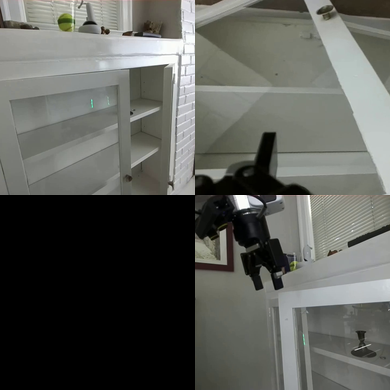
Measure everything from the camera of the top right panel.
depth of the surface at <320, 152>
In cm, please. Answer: 99.6
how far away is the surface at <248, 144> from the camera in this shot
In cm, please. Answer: 94.8
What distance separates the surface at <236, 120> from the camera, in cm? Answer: 89.0
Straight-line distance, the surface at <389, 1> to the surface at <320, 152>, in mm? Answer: 698
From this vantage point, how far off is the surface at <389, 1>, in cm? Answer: 121.6
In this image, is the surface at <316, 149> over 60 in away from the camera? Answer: No
